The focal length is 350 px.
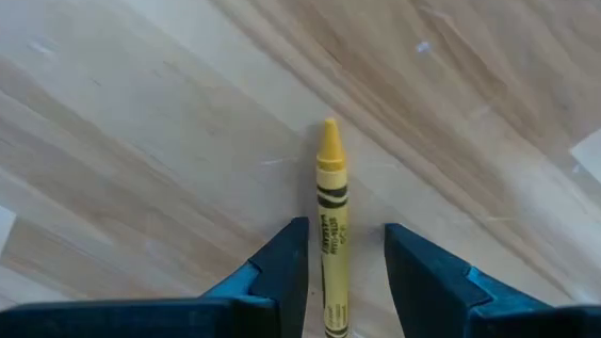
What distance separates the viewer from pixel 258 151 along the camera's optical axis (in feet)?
0.321

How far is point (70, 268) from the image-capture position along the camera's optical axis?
0.438 feet

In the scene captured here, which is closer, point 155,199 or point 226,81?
point 226,81

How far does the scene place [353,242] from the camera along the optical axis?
11.0 cm

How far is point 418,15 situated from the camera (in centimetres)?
7.5

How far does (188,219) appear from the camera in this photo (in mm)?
114

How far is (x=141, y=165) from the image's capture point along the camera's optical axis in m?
0.106

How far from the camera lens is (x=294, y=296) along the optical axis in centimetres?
7.2

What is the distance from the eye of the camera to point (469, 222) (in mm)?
100

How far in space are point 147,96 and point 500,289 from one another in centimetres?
9.4

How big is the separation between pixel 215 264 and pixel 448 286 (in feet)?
0.273

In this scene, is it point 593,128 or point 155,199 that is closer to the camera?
point 593,128

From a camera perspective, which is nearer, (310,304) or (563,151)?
(563,151)

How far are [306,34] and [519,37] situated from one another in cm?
4.8

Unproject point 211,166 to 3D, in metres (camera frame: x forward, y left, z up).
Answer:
(0.103, 0.026, 0.001)

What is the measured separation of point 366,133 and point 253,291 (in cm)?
4.9

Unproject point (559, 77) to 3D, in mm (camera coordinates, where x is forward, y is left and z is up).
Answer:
(76, -60, 21)
